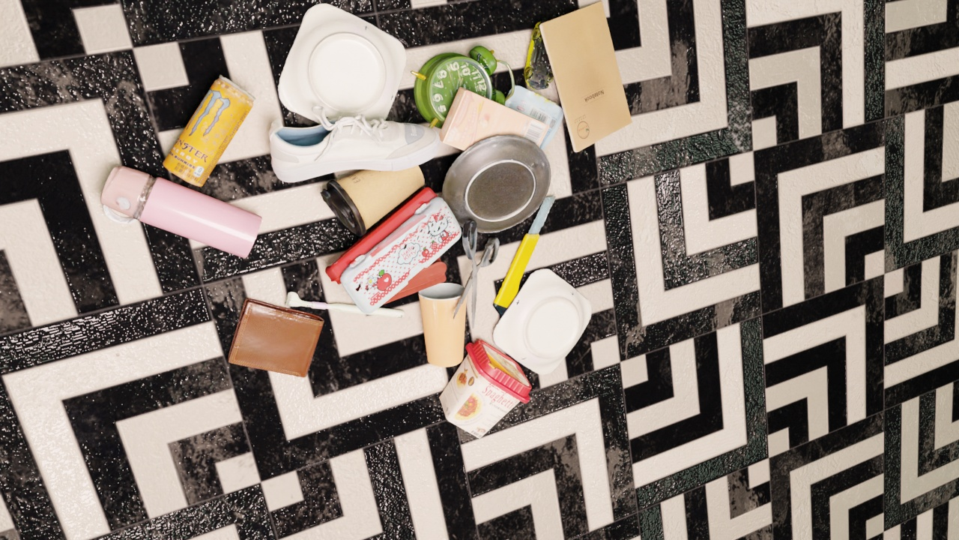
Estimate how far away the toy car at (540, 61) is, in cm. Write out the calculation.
Edges: (534, 27), (547, 87)
Physical size across the view ≈ 9.8 cm
Apparent size = sqrt((547 - 534)^2 + (87 - 27)^2) = 61 px
Focal length ≈ 690 px
Distance from the camera = focal length * physical size / apparent size = 690 * 9.8 / 61 = 110.9 cm
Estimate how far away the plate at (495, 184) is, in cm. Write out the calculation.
Edges: (441, 187), (549, 186)
Physical size across the view ≈ 16.8 cm
Apparent size = sqrt((549 - 441)^2 + (187 - 186)^2) = 108 px
Distance from the camera = focal length * physical size / apparent size = 690 * 16.8 / 108 = 107.3 cm
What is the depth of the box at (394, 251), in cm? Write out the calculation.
Edges: (347, 293), (448, 206)
Physical size across the view ≈ 19.9 cm
Apparent size = sqrt((448 - 347)^2 + (293 - 206)^2) = 133 px
Distance from the camera = focal length * physical size / apparent size = 690 * 19.9 / 133 = 103.2 cm
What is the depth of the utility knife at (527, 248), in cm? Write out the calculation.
Edges: (551, 196), (498, 313)
Physical size across the view ≈ 21.8 cm
Apparent size = sqrt((551 - 498)^2 + (313 - 196)^2) = 128 px
Distance from the camera = focal length * physical size / apparent size = 690 * 21.8 / 128 = 117.5 cm
